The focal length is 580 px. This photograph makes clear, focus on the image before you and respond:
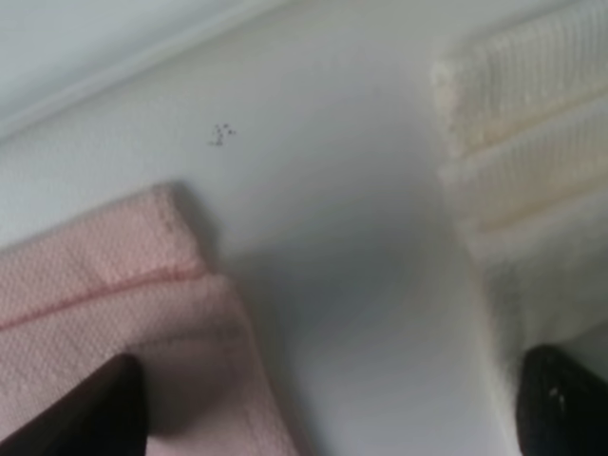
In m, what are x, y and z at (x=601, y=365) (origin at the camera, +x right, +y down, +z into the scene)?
(0.059, 0.027, 0.115)

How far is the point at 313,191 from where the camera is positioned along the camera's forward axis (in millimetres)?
105

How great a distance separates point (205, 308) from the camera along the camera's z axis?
109 mm

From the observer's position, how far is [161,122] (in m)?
0.101

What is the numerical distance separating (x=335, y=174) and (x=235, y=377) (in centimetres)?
4.4

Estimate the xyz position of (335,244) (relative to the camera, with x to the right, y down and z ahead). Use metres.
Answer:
(0.006, 0.004, 0.108)

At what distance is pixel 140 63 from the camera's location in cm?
9.9

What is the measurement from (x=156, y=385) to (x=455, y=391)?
0.059 m

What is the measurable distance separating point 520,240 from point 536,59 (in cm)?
3.3

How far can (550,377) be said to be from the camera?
0.095 m

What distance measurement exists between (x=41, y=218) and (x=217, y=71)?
0.041m

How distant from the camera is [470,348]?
0.115 metres

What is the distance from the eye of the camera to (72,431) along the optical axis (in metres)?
0.080

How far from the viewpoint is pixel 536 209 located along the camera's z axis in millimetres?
109

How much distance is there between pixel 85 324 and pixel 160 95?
4.5cm

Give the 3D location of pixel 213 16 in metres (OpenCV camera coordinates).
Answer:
(-0.015, -0.035, 0.098)

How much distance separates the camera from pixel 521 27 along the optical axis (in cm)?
10.0
